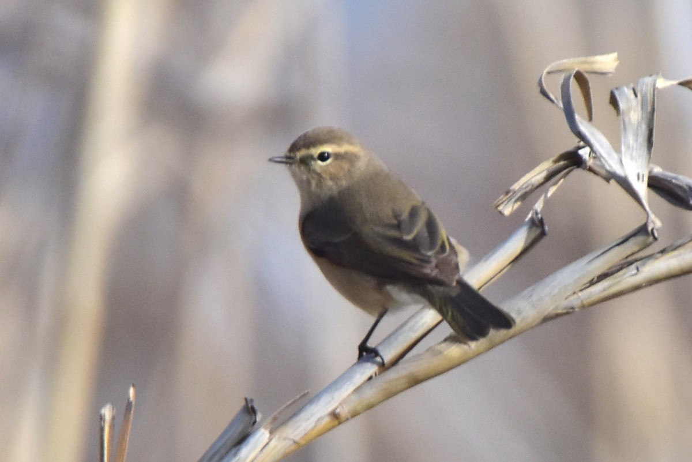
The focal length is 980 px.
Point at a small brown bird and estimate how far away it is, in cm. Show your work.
Position in the image: (379, 237)
Edge pixels: (292, 144), (478, 337)
Apparent span = √((478 − 292)² + (337 − 144)²) = 268 px
True span ≈ 9.0 cm
Distance from the camera = focal length × true span / apparent span = 980 × 9.0 / 268 = 32.9 cm
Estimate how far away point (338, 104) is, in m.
0.41
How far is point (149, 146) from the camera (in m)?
0.38
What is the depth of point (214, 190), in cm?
39.0
